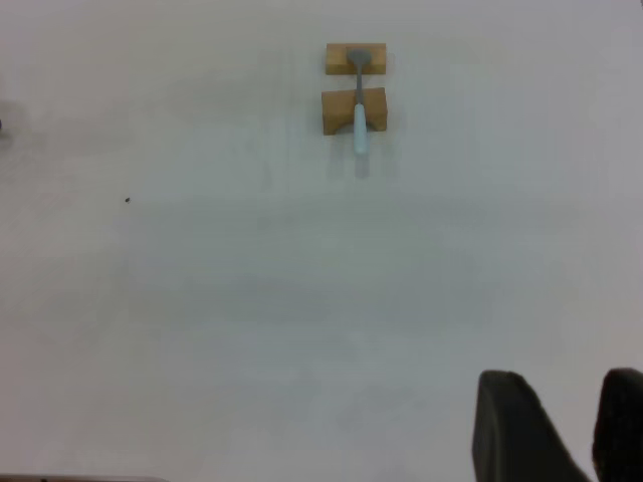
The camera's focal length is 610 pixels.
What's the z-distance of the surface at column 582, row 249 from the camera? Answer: 20.7 in or so.
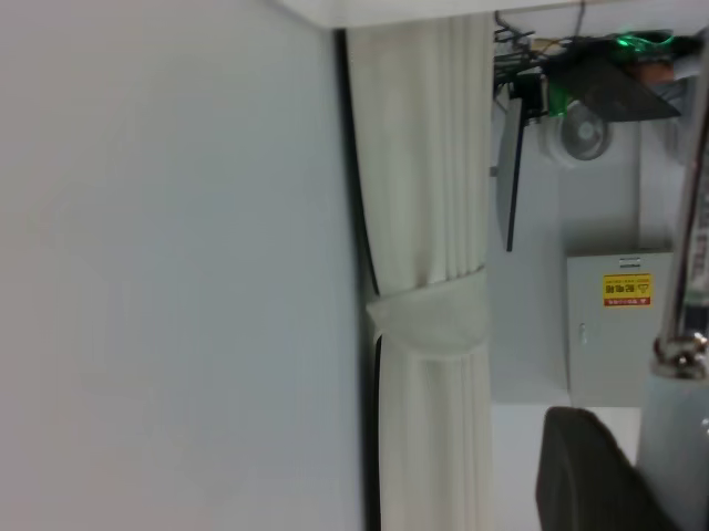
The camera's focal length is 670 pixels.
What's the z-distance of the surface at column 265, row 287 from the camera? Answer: 24.9 in or so.
